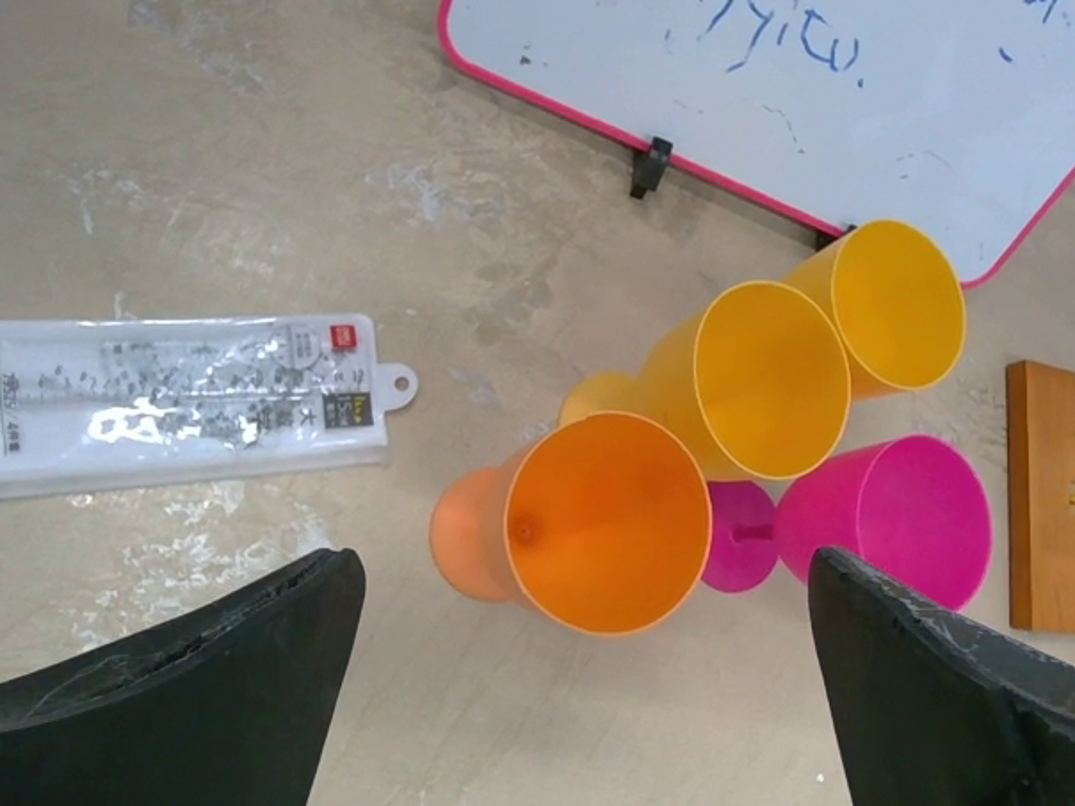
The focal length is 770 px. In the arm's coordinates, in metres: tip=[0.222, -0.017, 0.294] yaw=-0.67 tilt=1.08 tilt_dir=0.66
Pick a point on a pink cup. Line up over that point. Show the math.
Pink cup: pixel (890, 502)
Going straight down, the gripper lands at: (380, 574)
Offset right in the picture ≈ 0.243 m
Offset up in the picture ≈ 0.039 m
Picture right, in the arm's axes = (cos(yaw), sin(yaw)) = (cos(-0.67), sin(-0.67)) = (0.784, -0.621)
Picture up, in the arm's axes = (-sin(yaw), cos(yaw)) = (0.621, 0.784)
Move = offset right × picture right + offset up × picture up = 0.243 × (0.784, -0.621) + 0.039 × (0.621, 0.784) = (0.215, -0.120) m
Target = tip + move = (0.222, -0.017) + (0.215, -0.120) = (0.437, -0.137) m
Distance to move = √(0.215² + (-0.120)²) = 0.246 m
Lined up before moving (within 0.02 m)? 0.246 ≥ 0.02, so no
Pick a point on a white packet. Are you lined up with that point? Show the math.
White packet: pixel (125, 401)
Going straight down, the gripper lands at: (380, 574)
Offset right in the picture ≈ -0.124 m
Offset up in the picture ≈ 0.079 m
Picture right, in the arm's axes = (cos(yaw), sin(yaw)) = (cos(-0.67), sin(-0.67)) = (0.784, -0.621)
Picture up, in the arm's axes = (-sin(yaw), cos(yaw)) = (0.621, 0.784)
Move = offset right × picture right + offset up × picture up = -0.124 × (0.784, -0.621) + 0.079 × (0.621, 0.784) = (-0.048, 0.139) m
Target = tip + move = (0.222, -0.017) + (-0.048, 0.139) = (0.174, 0.122) m
Distance to move = √((-0.048)² + 0.139²) = 0.147 m
Lined up (within 0.02 m)? 0.147 ≥ 0.02, so no
